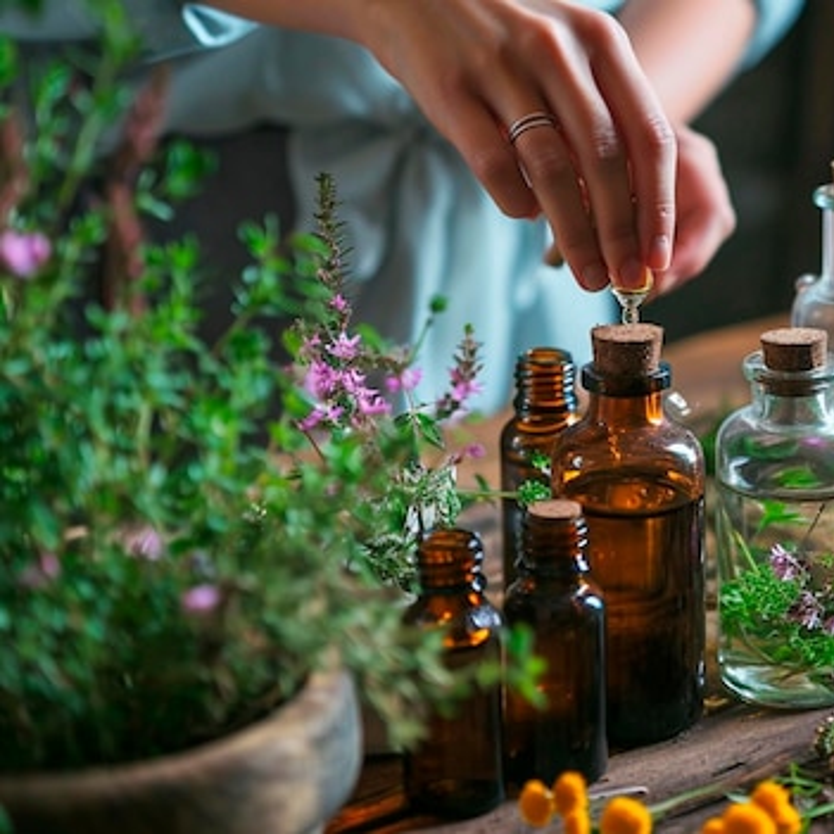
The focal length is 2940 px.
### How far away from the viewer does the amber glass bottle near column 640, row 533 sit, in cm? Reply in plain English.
The distance between the camera and the amber glass bottle near column 640, row 533 comes out to 98.6 cm.

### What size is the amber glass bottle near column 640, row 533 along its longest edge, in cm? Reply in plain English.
The object referred to as the amber glass bottle near column 640, row 533 is roughly 14.0 cm long.

